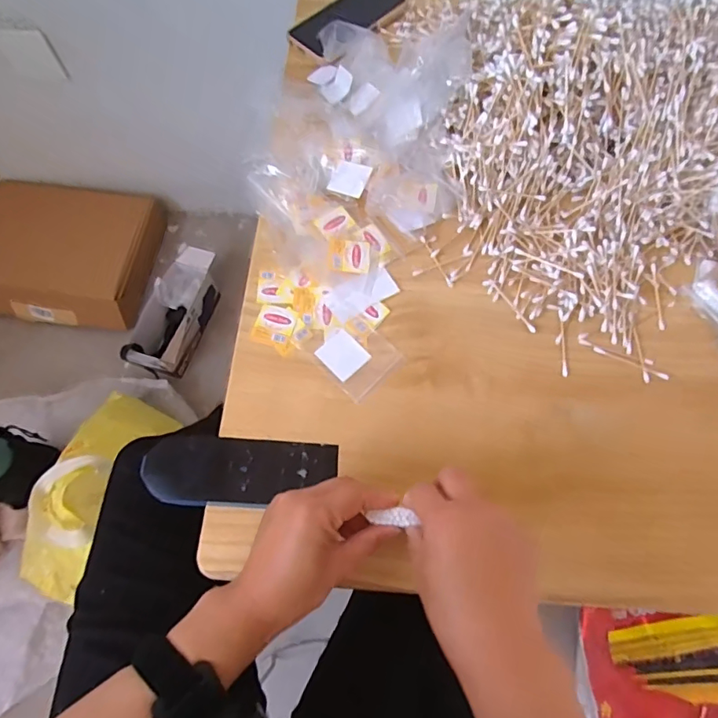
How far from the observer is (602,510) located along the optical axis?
0.448 m

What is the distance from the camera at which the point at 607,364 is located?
19.24 inches

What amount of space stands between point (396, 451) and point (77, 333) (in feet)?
3.088

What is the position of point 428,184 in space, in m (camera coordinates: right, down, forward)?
(0.077, -0.193, 0.549)

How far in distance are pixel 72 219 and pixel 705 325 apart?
1.297 meters

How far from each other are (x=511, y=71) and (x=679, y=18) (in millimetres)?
208

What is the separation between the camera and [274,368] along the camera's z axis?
19.08 inches

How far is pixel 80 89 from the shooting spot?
970 mm

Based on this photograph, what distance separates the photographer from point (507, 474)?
442 mm

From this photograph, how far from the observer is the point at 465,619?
0.279 m

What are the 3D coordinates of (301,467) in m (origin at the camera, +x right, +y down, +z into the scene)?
(-0.052, 0.098, 0.448)

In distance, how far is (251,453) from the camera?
1.483ft

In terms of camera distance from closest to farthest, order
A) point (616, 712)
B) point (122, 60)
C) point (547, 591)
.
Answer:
point (547, 591), point (616, 712), point (122, 60)

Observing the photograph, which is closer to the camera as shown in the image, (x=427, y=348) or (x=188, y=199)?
(x=427, y=348)

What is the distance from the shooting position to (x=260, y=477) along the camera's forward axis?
44.4cm

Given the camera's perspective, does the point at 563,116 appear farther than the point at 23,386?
No

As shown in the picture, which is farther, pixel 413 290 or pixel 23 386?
pixel 23 386

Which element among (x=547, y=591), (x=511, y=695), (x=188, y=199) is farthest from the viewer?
(x=188, y=199)

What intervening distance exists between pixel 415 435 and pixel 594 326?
0.707ft

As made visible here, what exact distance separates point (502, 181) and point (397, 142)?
0.400 ft

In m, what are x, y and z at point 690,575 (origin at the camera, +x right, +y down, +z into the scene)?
(0.295, 0.193, 0.441)

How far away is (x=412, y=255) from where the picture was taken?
53.1cm

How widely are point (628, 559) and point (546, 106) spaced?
0.455 m
